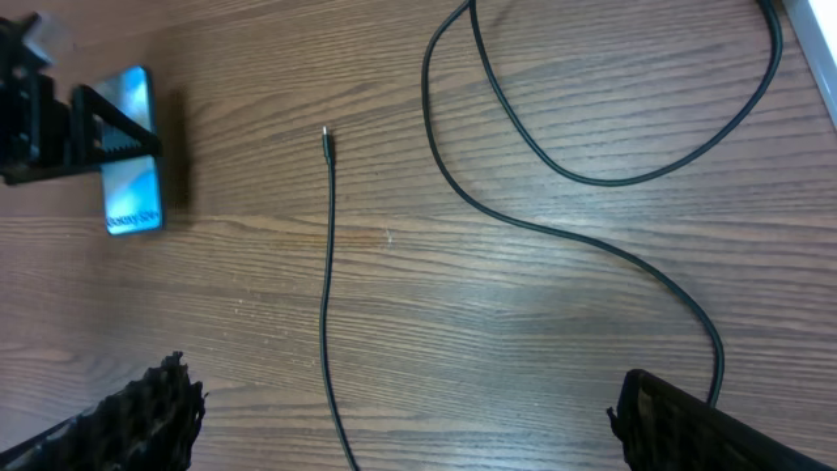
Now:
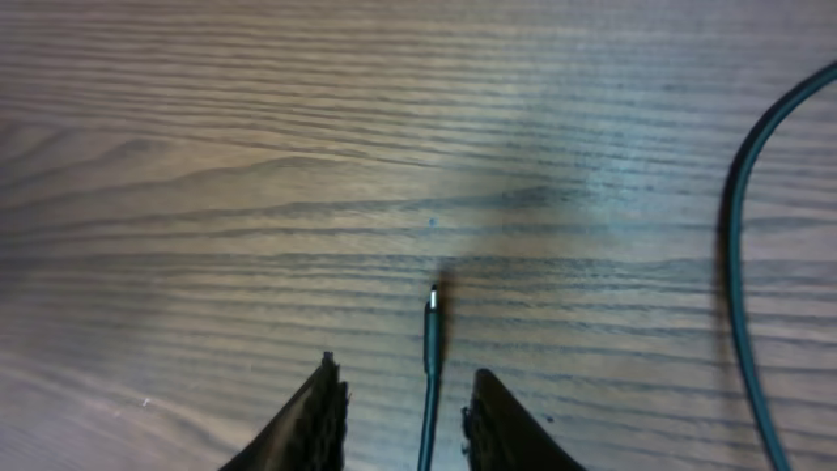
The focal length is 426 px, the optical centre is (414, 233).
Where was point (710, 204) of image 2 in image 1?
[420, 76]
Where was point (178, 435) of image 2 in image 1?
[231, 230]
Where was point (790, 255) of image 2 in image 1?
[447, 88]
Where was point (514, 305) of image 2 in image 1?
[359, 132]
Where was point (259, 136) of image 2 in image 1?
[259, 88]
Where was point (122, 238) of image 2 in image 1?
[203, 147]
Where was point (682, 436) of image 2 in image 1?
[422, 167]
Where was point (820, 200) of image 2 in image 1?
[453, 66]
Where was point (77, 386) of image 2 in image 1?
[184, 222]
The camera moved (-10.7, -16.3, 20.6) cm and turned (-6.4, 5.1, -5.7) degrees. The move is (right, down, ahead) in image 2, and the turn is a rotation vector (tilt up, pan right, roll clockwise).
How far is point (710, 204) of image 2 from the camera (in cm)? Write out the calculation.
Same point in image 1: (420, 76)
Lens distortion: small
Without the rotation = (420, 76) rotated by (6.4, -5.1, 5.7) degrees = (400, 19)
Parallax in x = 400 − 710 = -310 px
Pixels from centre = 400 − 414 = -14 px
Depth = (focal length × move right − pixels from centre × move ahead) / parallax = (426 × (-10.7) − (-14) × 20.6) / (-310) = (-4558.2 − (-288.4)) / (-310) = -4269.8 / (-310) = 13.8 cm
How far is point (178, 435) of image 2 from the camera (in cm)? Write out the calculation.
Same point in image 1: (231, 230)
Lens distortion: small
Without the rotation = (231, 230) rotated by (6.4, -5.1, 5.7) degrees = (186, 160)
Parallax in y = 160 − 435 = -275 px
Pixels from centre = 160 − 233 = -73 px
Depth = (focal length × move down − pixels from centre × move ahead) / parallax = (426 × (-16.3) − (-73) × 20.6) / (-275) = (-6943.8 − (-1503.8)) / (-275) = -5440 / (-275) = 19.8 cm
